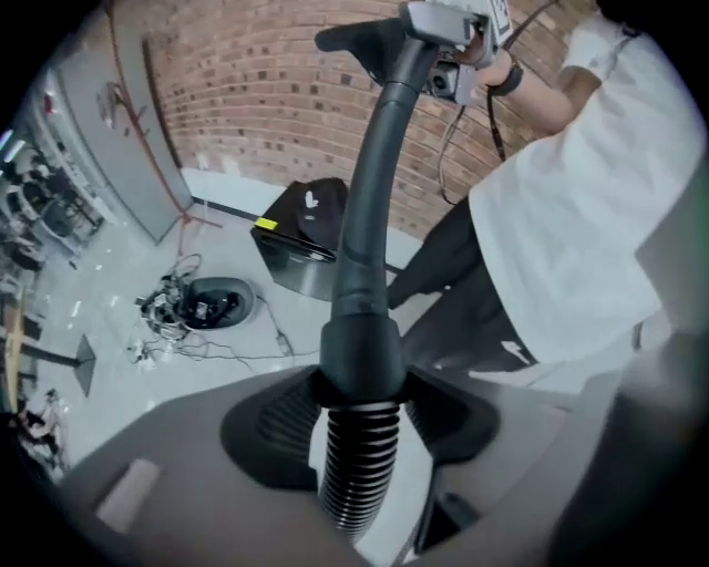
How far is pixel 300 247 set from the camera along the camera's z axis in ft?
1.905

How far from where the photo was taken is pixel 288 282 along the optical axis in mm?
889

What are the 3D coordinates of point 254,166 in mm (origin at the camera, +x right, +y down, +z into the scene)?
(-613, -690, 763)

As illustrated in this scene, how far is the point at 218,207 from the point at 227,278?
2.569ft

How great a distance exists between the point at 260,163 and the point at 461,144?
39.60 inches

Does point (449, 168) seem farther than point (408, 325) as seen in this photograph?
No

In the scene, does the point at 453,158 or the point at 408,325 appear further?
the point at 408,325

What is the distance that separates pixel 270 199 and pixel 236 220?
0.406m

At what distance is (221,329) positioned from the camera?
74.6cm

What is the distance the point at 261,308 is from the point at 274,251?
449 mm

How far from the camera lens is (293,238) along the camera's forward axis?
0.580 m

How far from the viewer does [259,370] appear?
2.476 feet

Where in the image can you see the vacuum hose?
[358, 475]

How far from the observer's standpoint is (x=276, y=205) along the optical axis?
0.638 meters

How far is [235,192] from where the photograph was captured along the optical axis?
0.941m

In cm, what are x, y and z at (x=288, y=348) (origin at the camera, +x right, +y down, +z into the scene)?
(-38.4, 35.1, 83.9)

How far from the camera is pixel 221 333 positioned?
0.769 meters

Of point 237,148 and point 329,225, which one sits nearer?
point 329,225
